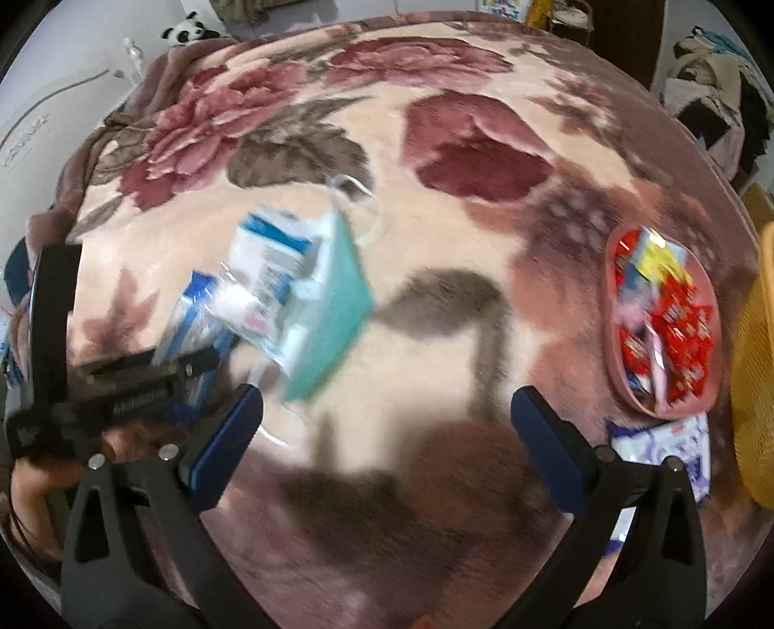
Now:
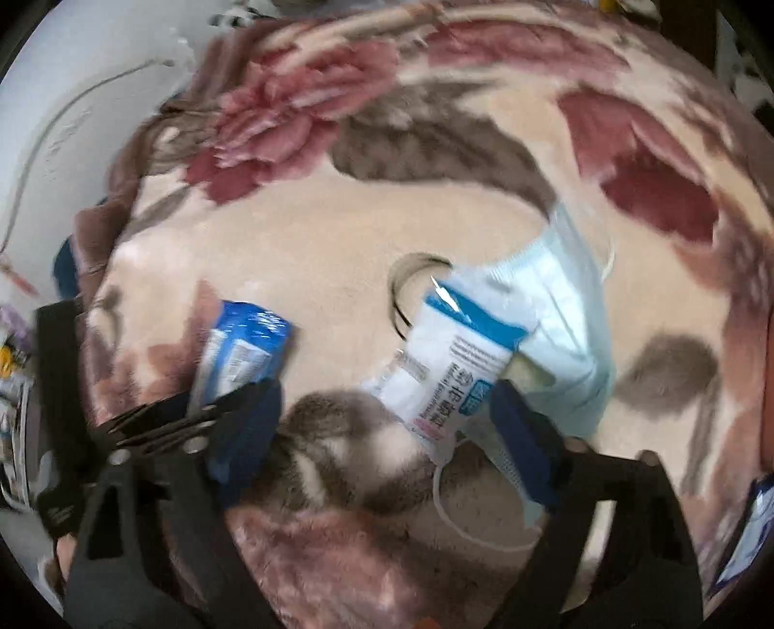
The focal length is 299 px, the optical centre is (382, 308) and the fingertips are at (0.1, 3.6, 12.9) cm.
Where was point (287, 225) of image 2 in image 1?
[181, 221]
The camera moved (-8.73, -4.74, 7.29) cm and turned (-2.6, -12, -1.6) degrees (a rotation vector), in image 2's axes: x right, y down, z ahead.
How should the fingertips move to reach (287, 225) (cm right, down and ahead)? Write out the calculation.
In image 1: (181, 221)
Lens distortion: too large to triangulate
Depth: about 25.4 cm
Right of the camera: about -8.7 cm
Down from the camera: about -7.6 cm
Offset = (right, down, depth) - fingertips = (-8.7, -7.6, 25.4) - (0.1, 3.6, 12.9) = (-8.8, -11.2, 12.5) cm
Would the fingertips close on that exact spot? no
